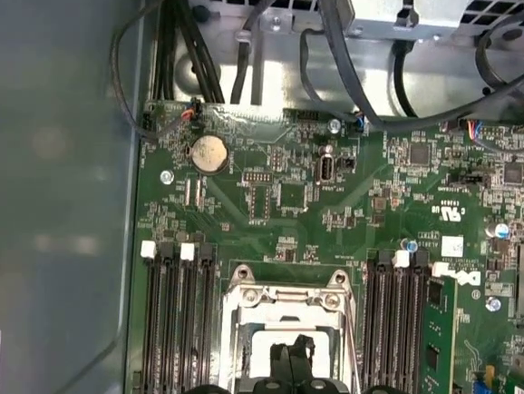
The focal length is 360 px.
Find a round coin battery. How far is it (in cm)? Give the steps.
Pixel: (208, 153)
Edges: (198, 137), (220, 170)
Span in the image = √((220 - 198)² + (170 - 137)²) = 40 px
Actual span ≈ 2.2 cm
Distance from the camera = focal length × actual span / span in the image = 360 × 2.2 / 40 = 19.8 cm
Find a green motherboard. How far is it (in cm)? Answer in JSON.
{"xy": [341, 215], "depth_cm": 21.0}
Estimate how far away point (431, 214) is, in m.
0.21
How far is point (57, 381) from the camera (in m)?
0.14
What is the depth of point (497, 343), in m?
0.21
